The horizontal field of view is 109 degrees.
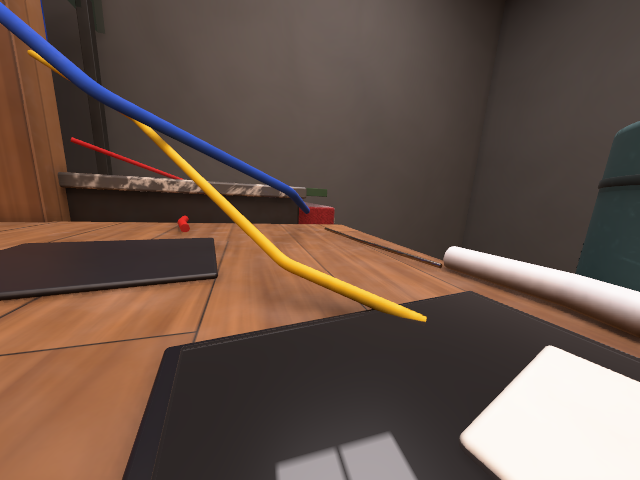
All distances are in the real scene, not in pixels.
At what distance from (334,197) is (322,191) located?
0.740 meters

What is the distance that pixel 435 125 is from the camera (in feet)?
5.721

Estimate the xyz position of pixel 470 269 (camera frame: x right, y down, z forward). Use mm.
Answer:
(206, 40, 311)

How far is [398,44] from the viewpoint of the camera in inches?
60.32

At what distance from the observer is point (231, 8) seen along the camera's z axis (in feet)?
4.004

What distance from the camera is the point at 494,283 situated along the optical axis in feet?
0.969

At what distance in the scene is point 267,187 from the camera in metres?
0.755

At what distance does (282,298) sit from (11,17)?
422 mm

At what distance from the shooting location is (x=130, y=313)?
0.184 meters

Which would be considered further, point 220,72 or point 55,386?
point 220,72

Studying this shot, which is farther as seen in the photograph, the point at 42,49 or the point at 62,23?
the point at 62,23

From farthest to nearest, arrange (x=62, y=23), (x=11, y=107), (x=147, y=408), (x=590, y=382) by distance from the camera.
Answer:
1. (x=62, y=23)
2. (x=11, y=107)
3. (x=590, y=382)
4. (x=147, y=408)

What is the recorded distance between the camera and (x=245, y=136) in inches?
53.71

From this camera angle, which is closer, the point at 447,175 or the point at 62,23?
the point at 62,23

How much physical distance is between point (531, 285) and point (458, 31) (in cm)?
222.8

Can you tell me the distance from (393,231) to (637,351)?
1.697 m

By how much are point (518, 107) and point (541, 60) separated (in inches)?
10.72

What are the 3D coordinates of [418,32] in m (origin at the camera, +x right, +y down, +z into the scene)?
(0.675, -1.422, 1.557)

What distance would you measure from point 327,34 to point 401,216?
1.300 meters

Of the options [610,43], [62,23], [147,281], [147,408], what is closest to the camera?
[147,408]

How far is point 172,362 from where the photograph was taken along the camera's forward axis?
4.99 inches

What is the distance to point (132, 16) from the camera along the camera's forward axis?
43.69 inches

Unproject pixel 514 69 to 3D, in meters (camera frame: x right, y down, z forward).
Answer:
(1.420, -1.245, 1.659)
